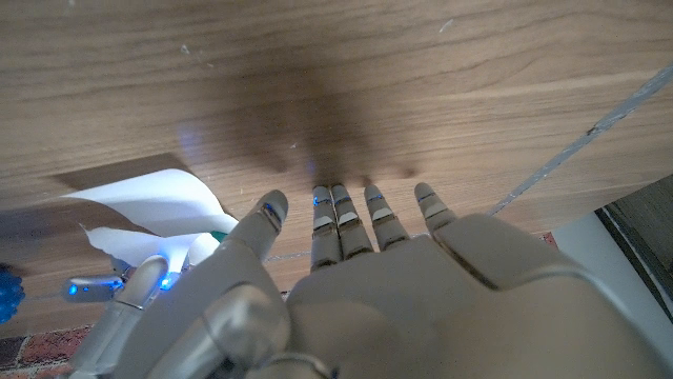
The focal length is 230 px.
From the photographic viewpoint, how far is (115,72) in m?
0.096

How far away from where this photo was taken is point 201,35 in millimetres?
92

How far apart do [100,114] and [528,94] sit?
23.9 centimetres

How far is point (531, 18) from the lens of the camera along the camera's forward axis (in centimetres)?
11.1

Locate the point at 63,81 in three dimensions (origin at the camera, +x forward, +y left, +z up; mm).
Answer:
(95, 109, 43)

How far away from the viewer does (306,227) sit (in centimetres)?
24.5

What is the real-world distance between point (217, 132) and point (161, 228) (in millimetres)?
105

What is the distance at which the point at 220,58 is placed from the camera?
0.327 feet

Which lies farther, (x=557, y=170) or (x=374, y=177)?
(x=557, y=170)

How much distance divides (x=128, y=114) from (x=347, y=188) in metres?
0.144

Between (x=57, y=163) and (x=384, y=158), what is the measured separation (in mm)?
193

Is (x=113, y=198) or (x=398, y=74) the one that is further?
(x=113, y=198)

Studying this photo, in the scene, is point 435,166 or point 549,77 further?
point 435,166

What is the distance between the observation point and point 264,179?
0.168m

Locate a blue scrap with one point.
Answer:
[8,295]

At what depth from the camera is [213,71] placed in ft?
0.338

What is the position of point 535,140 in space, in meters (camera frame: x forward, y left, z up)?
(0.194, -0.169, 0.042)

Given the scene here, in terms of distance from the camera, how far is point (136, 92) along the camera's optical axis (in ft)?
0.341
